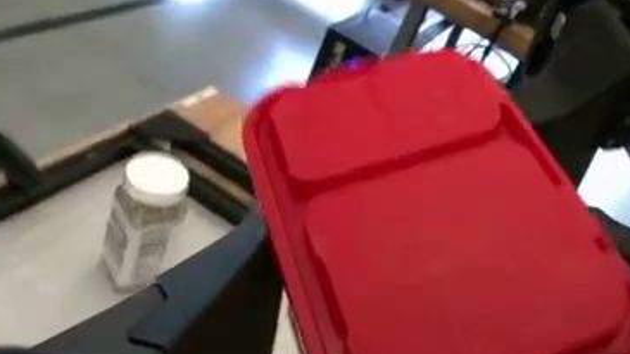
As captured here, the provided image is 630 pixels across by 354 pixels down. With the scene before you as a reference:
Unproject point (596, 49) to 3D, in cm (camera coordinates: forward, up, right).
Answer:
(14.4, 3.5, 7.7)

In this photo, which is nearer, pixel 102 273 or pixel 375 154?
pixel 375 154

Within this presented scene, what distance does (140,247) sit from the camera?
437 millimetres

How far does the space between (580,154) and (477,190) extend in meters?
0.077

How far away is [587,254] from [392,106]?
0.125 ft

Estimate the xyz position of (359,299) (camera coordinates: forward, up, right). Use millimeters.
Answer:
(76, -16, 6)

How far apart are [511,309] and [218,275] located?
40 mm

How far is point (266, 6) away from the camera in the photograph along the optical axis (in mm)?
3245

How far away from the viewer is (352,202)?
3.29 inches

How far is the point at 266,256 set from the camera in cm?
9.2

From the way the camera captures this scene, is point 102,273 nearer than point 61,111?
Yes

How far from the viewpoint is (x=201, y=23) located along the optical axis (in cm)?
277.9

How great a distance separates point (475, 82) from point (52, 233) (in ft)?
1.530

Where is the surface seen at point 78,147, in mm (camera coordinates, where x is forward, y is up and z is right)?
(554, 29, -222)

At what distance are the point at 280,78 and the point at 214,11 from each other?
0.632 m

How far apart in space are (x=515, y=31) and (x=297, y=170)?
1655 mm

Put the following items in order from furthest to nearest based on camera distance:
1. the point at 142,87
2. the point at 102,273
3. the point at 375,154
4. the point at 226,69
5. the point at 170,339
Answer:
the point at 226,69 > the point at 142,87 > the point at 102,273 > the point at 375,154 > the point at 170,339

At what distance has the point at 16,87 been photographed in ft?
6.385

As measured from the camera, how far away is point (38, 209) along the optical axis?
0.501 m

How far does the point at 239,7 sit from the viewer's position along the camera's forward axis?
10.124 ft

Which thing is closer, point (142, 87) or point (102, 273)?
point (102, 273)

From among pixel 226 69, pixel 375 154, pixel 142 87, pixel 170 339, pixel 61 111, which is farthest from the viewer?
pixel 226 69

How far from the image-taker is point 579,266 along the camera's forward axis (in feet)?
0.248
